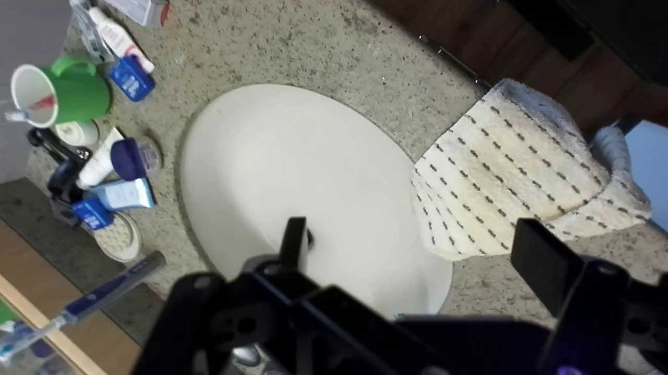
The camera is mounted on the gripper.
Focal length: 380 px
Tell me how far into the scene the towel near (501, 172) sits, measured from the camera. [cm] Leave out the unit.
39.2
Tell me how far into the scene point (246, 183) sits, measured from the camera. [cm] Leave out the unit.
55.6
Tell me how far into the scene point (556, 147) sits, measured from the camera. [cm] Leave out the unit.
37.9
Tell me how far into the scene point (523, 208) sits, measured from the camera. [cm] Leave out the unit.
38.9
